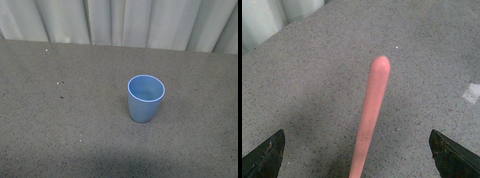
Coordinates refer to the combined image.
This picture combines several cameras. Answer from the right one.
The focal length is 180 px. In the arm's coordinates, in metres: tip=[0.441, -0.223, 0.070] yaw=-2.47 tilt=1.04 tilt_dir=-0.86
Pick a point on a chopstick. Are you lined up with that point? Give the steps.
Chopstick: pixel (370, 114)
Going straight down, the gripper lands at: (352, 133)
Gap right in the image ≈ 0.008 m
Gap up in the image ≈ 0.002 m
Image right, in the arm's axes = (cos(yaw), sin(yaw)) = (cos(-2.47), sin(-2.47)) = (-0.783, -0.622)
Image up, in the arm's axes = (-sin(yaw), cos(yaw)) = (0.622, -0.783)
Move = gap right × image right + gap up × image up = 0.008 × (-0.783, -0.622) + 0.002 × (0.622, -0.783) = (-0.005, -0.007) m
New position = tip + move = (0.441, -0.223) + (-0.005, -0.007) = (0.436, -0.230) m
Distance to move = √((-0.005)² + (-0.007)²) = 0.009 m
Lined up (within 0.02 m)? 0.009 < 0.02, so yes
